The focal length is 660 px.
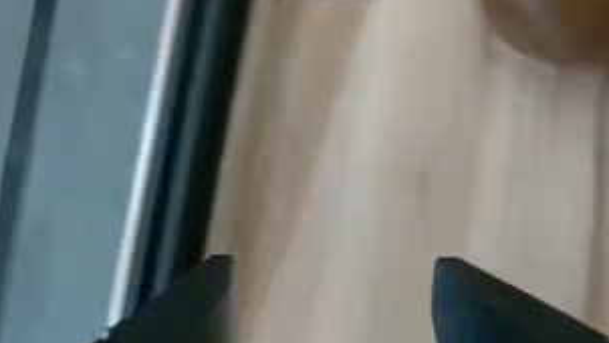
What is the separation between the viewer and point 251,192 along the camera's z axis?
0.242m

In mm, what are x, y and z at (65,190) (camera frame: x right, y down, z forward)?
(-503, 40, 1351)

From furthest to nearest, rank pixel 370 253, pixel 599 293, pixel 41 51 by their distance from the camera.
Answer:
pixel 41 51 > pixel 370 253 > pixel 599 293

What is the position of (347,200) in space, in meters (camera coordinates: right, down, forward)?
(0.015, 0.010, 0.226)

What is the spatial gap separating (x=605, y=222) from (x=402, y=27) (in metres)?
0.090

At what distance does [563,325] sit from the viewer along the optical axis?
79 mm

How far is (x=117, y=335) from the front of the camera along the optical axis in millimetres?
75

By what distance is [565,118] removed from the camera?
0.198m

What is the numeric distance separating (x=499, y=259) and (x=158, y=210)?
123 millimetres

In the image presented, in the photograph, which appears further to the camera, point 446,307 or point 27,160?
point 27,160

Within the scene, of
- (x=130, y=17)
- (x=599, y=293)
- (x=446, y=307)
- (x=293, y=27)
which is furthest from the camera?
(x=130, y=17)

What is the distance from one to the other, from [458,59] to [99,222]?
1.191 metres

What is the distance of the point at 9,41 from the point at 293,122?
4.733 feet

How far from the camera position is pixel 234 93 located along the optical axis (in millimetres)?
250

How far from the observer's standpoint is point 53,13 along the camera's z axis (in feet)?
4.644

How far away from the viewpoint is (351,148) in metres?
0.227

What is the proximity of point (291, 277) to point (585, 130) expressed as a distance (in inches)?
4.21

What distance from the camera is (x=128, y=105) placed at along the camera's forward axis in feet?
4.225

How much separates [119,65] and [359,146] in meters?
1.165

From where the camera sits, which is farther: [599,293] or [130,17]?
[130,17]

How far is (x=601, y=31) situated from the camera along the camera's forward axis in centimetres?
16.3

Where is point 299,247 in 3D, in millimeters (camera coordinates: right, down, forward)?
(-2, 27, 231)

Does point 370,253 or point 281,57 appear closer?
point 370,253
